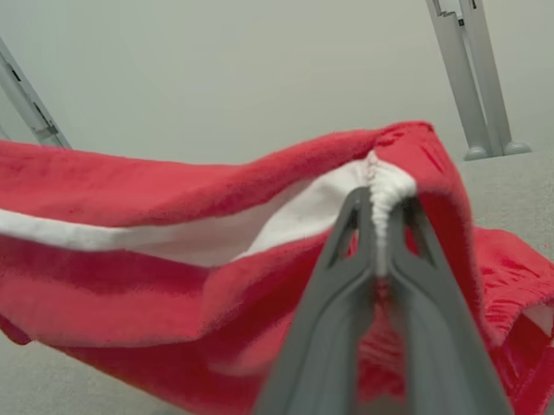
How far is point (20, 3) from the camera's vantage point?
3.460 ft

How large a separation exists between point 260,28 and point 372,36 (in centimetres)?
21.0

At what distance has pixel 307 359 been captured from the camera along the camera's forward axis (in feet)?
0.219

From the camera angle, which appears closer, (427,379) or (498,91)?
(427,379)

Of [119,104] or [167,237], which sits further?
[119,104]

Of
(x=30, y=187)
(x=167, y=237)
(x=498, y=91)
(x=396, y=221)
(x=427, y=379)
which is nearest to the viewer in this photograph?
(x=427, y=379)

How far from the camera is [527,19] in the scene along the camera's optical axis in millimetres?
581

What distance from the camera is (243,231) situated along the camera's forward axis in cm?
13.7

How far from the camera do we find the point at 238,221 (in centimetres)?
13.6

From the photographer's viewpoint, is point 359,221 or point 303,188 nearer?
point 359,221

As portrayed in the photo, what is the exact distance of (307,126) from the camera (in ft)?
2.870

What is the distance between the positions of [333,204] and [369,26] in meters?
0.674

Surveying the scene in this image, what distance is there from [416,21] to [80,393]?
623 millimetres

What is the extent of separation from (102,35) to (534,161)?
0.904 m

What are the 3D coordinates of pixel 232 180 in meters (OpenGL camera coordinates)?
(-0.012, 0.008, -0.133)

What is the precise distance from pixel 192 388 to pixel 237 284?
0.062 m

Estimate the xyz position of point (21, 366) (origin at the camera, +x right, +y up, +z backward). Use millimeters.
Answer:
(-234, -147, -489)

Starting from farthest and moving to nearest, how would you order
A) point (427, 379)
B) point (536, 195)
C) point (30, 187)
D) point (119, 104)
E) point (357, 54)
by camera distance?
point (119, 104)
point (357, 54)
point (536, 195)
point (30, 187)
point (427, 379)

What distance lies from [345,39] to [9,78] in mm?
852

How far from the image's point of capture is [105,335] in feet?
0.576

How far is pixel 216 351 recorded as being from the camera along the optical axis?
15.5 cm

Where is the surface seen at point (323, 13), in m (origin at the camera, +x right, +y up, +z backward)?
(0.074, 0.320, -0.737)

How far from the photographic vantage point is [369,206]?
9.5cm
